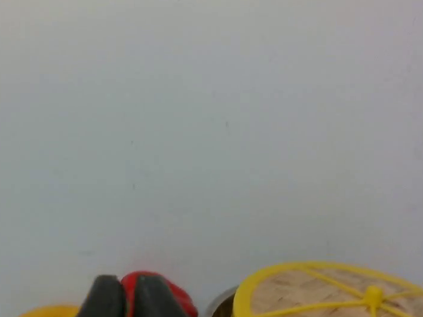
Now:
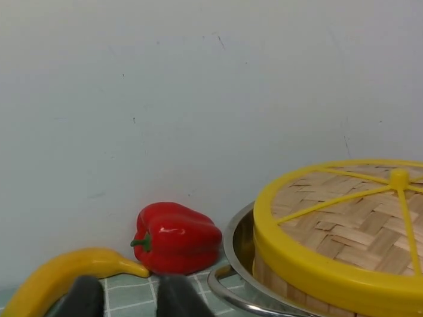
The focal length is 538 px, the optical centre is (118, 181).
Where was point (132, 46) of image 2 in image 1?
[140, 122]
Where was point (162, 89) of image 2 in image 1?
[161, 166]
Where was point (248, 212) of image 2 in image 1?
[227, 299]
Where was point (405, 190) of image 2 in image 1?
[377, 307]
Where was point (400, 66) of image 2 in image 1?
[386, 179]
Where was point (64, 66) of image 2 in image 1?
[73, 130]
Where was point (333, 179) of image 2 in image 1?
[311, 284]
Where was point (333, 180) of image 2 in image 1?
[311, 284]
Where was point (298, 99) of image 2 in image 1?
[287, 194]
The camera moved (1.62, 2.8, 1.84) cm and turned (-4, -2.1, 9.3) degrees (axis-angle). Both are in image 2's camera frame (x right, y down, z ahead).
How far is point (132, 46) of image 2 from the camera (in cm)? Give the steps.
Same point in image 1: (140, 122)
Lens distortion: small
With the camera's turn undone = (140, 122) rotated by (4, 2.1, -9.3) degrees = (147, 79)
Parallax in y = 79 - 46 = 33 px
Pixels from centre = 79 - 181 = -102 px
Depth = (focal length * move down - pixels from centre * move ahead) / parallax = (538 * 2.8 - (-102) * 1.84) / 33 = (1506.4 - (-187.68)) / 33 = 1694.08 / 33 = 51.3 cm
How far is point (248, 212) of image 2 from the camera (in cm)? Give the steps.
Same point in image 1: (227, 299)
Lens distortion: small
With the camera's turn undone = (227, 299) rotated by (4, 2.1, -9.3) degrees = (261, 241)
Parallax in y = 241 - 212 = 29 px
Pixels from centre = 241 - 181 = 60 px
Depth = (focal length * move down - pixels from centre * move ahead) / parallax = (538 * 2.8 - 60 * 1.84) / 29 = (1506.4 - 110.4) / 29 = 1396 / 29 = 48.1 cm
